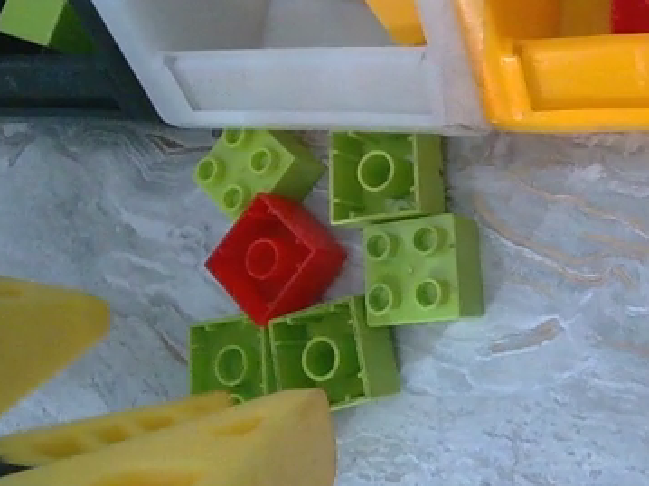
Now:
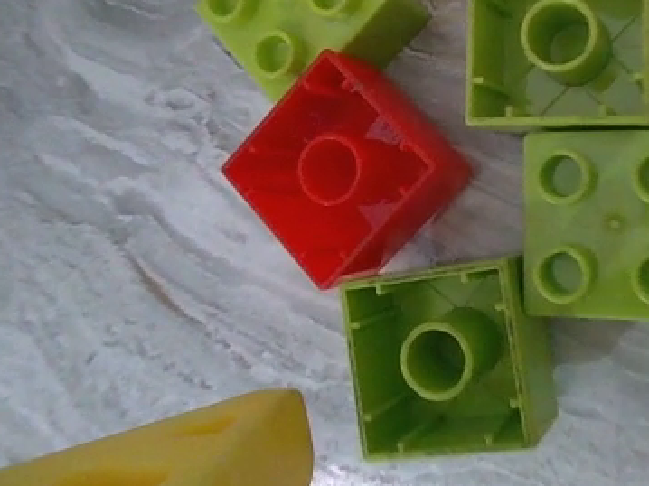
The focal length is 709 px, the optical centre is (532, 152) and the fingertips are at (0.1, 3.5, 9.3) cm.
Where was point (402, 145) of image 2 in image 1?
[297, 240]
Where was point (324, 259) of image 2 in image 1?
[258, 309]
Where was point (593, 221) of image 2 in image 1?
[394, 268]
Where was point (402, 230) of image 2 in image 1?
[301, 288]
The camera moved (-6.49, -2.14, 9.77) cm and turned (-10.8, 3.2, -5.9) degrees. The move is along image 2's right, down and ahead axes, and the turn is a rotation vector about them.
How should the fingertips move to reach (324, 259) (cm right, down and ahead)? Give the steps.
Same point in image 1: (258, 309)
Lens distortion: small
With the camera's turn undone = (258, 309) rotated by (10.8, -3.2, 5.9) degrees = (209, 144)
Shift in x = 209 - 324 = -115 px
Pixels from centre = 209 - 532 = -323 px
Depth = (focal length · move right - pixels from centre · move ahead) / shift = (709 · (-6.49) - (-323) · 9.77) / (-115) = (-4601.41 - (-3155.71)) / (-115) = -1445.7 / (-115) = 12.6 cm
Right of the camera = (x - centre x) · depth / focal length = (324 - 532) · 12.6 / 709 = -3.7 cm
Down from the camera = (y - centre y) · depth / focal length = (259 - 152) · 12.6 / 709 = 1.9 cm
Offset = (right, down, depth) - fingertips = (-3.7, 1.9, 12.6) - (0.1, 3.5, 9.3) = (-3.8, -1.6, 3.3) cm
Between the fingers? no
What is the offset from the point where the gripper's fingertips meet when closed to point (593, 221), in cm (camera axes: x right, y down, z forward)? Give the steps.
Same point in image 1: (394, 268)
Lens distortion: small
With the camera's turn undone = (394, 268) rotated by (10.8, -3.2, 5.9) degrees = (350, 117)
Shift in x = 350 - 593 = -243 px
Pixels from centre = 350 - 532 = -182 px
Depth = (focal length · move right - pixels from centre · move ahead) / shift = (709 · (-6.49) - (-182) · 9.77) / (-243) = (-4601.41 - (-1778.14)) / (-243) = -2823.27 / (-243) = 11.6 cm
Right of the camera = (x - centre x) · depth / focal length = (593 - 532) · 11.6 / 709 = 1.0 cm
Down from the camera = (y - centre y) · depth / focal length = (221 - 152) · 11.6 / 709 = 1.1 cm
Offset = (right, down, depth) - fingertips = (1.0, 1.1, 11.6) - (0.1, 3.5, 9.3) = (0.9, -2.4, 2.3) cm
Between the fingers? no
